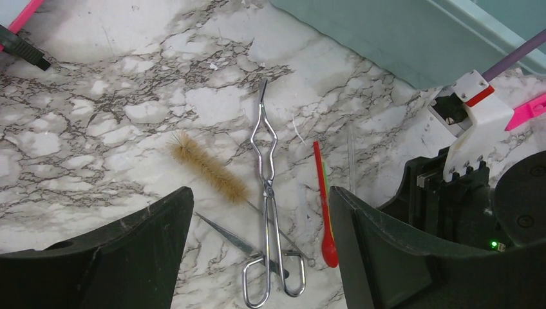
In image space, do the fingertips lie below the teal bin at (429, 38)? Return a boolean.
True.
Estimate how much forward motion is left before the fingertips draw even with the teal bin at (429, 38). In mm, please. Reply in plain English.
For the fingertips to be even with the teal bin at (429, 38), the arm must advance 169 millimetres.
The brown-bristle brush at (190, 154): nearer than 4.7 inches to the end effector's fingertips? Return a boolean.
false
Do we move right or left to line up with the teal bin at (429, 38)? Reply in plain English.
Aligning the TCP with the teal bin at (429, 38) requires a shift to the right.
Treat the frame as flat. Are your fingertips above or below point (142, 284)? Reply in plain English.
The fingertips appear above point (142, 284) in the frame.
